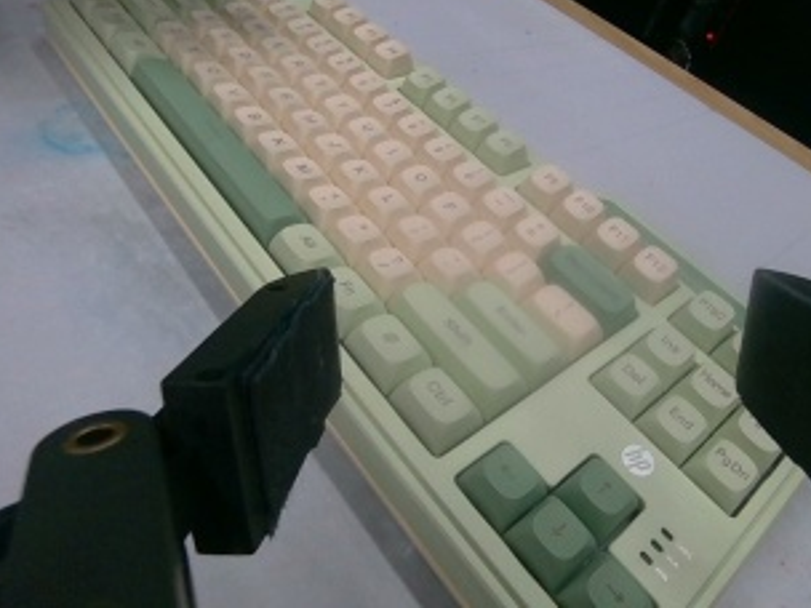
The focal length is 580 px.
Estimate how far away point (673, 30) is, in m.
1.81
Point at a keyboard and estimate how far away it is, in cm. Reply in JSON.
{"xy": [582, 478], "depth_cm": 15.8}
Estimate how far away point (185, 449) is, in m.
0.07
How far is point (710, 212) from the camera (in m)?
0.34
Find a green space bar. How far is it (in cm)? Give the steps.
Location: (252, 190)
Edge pixels: (195, 161), (232, 131)
Size in the image = sqrt((232 - 195)^2 + (161 - 131)^2) = 48 px
Actual size ≈ 1.8 cm
Depth = focal length * actual size / size in the image = 580 * 1.8 / 48 = 21.8 cm
